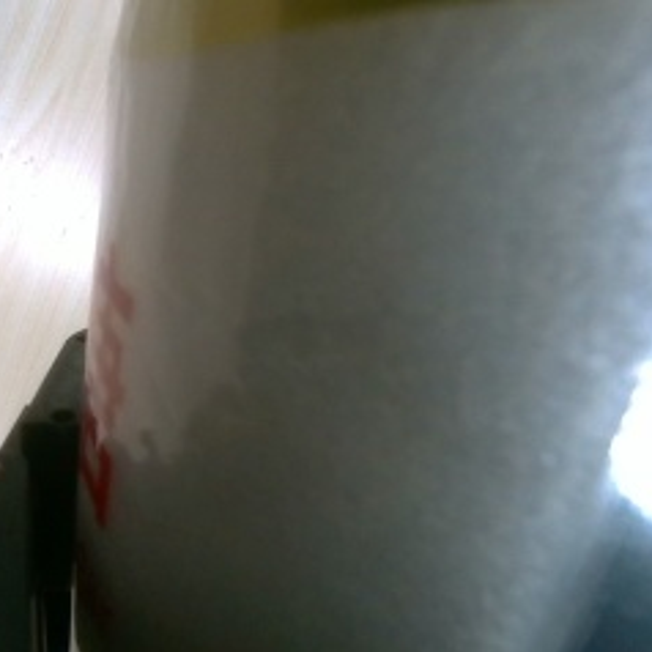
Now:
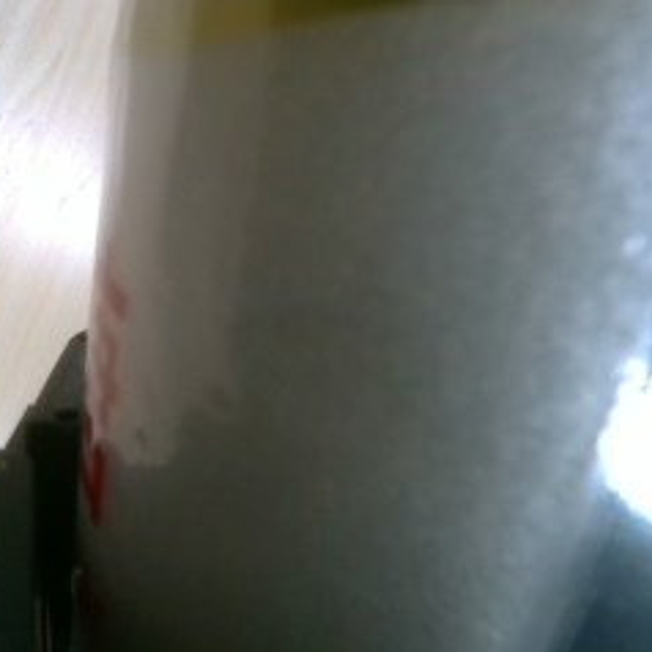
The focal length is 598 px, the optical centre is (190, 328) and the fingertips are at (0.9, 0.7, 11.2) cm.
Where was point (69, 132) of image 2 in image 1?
[69, 166]
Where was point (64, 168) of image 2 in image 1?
[65, 201]
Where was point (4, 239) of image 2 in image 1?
[7, 275]
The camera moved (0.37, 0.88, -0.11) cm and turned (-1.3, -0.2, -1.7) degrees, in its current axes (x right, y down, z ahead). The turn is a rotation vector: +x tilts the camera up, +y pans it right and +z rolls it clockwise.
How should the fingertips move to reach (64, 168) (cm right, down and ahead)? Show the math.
Match in image 1: (65, 201)
Lens distortion: small
With the camera's turn undone = (65, 201) rotated by (1.3, 0.2, 1.7) degrees = (71, 183)
Disparity in y = 183 - 168 = 15 px
Pixels from centre = 183 - 328 = -145 px
Depth = (focal length * move down - pixels from centre * move ahead) / disparity = (598 * 0.88 - (-145) * (-0.11)) / 15 = (526.24 - 15.95) / 15 = 510.29 / 15 = 34.0 cm
Right of the camera = (x - centre x) * depth / focal length = (64 - 190) * 34.0 / 598 = -7.2 cm
Down from the camera = (y - centre y) * depth / focal length = (168 - 328) * 34.0 / 598 = -9.1 cm
Offset = (right, down, depth) - fingertips = (-7.2, -9.1, 34.0) - (0.9, 0.7, 11.2) = (-8.1, -9.8, 22.8) cm
Would the fingertips close on that exact spot? no
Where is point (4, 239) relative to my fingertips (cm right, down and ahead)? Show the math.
Match in image 1: (7, 275)
Lens distortion: small
With the camera's turn undone = (7, 275) rotated by (1.3, 0.2, 1.7) degrees = (11, 256)
Disparity in y = 256 - 239 = 17 px
Pixels from centre = 256 - 328 = -72 px
Depth = (focal length * move down - pixels from centre * move ahead) / disparity = (598 * 0.88 - (-72) * (-0.11)) / 17 = (526.24 - 7.92) / 17 = 518.32 / 17 = 30.5 cm
Right of the camera = (x - centre x) * depth / focal length = (4 - 190) * 30.5 / 598 = -9.5 cm
Down from the camera = (y - centre y) * depth / focal length = (239 - 328) * 30.5 / 598 = -4.5 cm
Offset = (right, down, depth) - fingertips = (-9.5, -4.5, 30.5) - (0.9, 0.7, 11.2) = (-10.4, -5.2, 19.3) cm
Would the fingertips close on that exact spot? no
